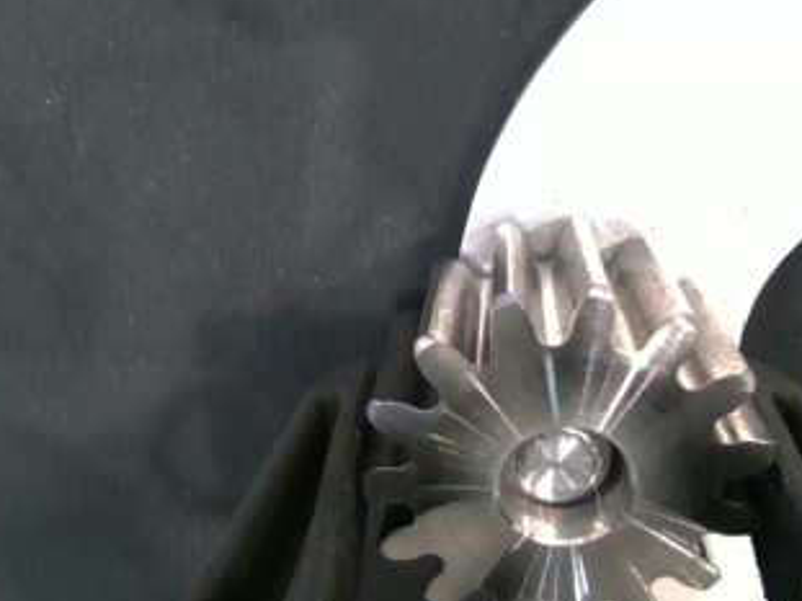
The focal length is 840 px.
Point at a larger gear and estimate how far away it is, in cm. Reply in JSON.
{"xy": [589, 437], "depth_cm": 10.4}
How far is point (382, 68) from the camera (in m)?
0.118
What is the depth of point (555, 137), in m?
0.114
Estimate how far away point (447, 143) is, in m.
0.123
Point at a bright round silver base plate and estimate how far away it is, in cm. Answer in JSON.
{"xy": [759, 91], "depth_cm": 10.9}
